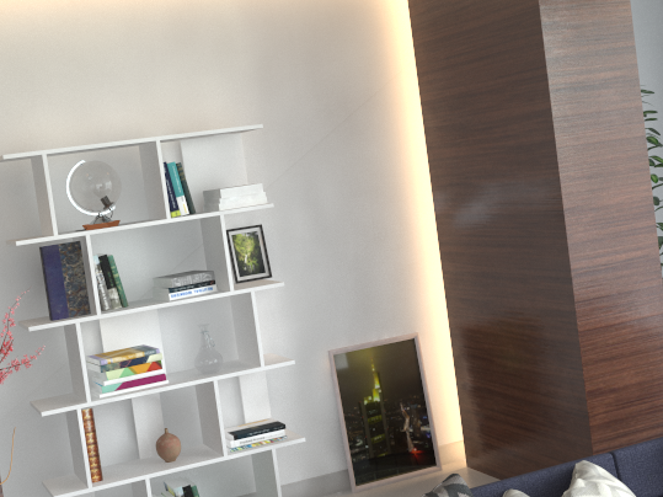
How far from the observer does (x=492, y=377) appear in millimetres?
5173

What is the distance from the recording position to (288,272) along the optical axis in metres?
5.24

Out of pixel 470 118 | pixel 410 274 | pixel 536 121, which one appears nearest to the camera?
pixel 536 121

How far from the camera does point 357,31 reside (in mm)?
5365

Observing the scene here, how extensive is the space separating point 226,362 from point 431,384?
1.12 meters

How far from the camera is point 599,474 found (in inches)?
128

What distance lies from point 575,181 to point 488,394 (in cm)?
124

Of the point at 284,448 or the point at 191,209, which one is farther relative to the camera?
the point at 284,448

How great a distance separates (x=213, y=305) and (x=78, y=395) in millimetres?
766

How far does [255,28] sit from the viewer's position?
514cm

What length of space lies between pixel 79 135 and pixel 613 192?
2322 millimetres

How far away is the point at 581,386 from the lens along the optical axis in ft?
15.0

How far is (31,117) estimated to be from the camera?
471 cm

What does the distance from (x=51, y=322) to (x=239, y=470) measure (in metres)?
1.24

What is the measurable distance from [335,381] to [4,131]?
1.97 m

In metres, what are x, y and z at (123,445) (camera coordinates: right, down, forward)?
(-0.95, 0.90, 4.92)

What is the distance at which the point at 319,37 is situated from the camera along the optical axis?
5.28 meters

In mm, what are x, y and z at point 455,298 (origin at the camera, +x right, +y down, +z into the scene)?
(605, 243, 5367)

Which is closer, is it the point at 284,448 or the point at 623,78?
the point at 623,78

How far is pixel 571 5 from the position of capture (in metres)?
4.47

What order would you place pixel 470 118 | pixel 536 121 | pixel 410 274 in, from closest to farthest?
pixel 536 121 → pixel 470 118 → pixel 410 274

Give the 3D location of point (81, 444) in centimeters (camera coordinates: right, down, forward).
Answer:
(-105, 82, 453)
